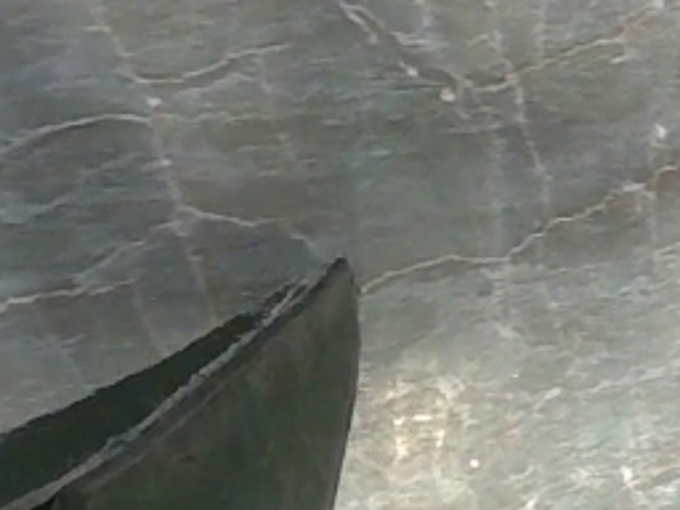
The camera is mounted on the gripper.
Quick one: depth of the point at 606,304?
The camera is 169 millimetres from the point at 606,304.
distance camera the point at 336,6
The depth is 149 millimetres.
What's the depth of the point at 123,49 in this frame?
146 millimetres or so.
How distant is the point at 628,341 from the point at 123,49?
Just about 82 millimetres.
